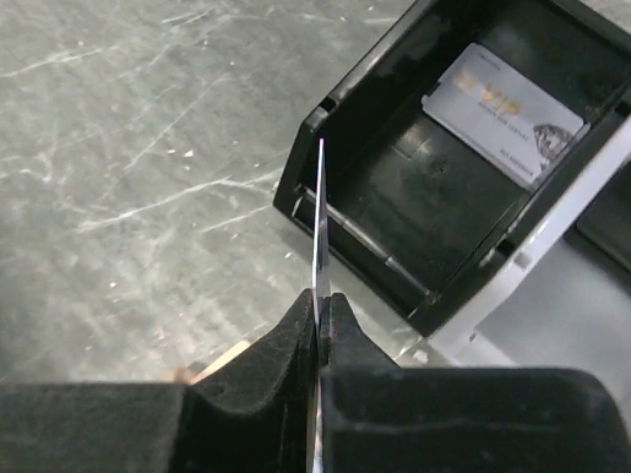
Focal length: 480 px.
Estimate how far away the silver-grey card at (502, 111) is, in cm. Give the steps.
Real size ≈ 5.7 cm
Endpoints: (474, 148), (528, 79)
Size in pixels = sqrt((528 - 474)^2 + (148 - 79)^2) = 88 px
Distance = focal length * real size / size in pixels = 480 * 5.7 / 88 = 31.1 cm
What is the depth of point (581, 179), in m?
0.23
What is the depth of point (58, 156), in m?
0.34
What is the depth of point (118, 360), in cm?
31.4
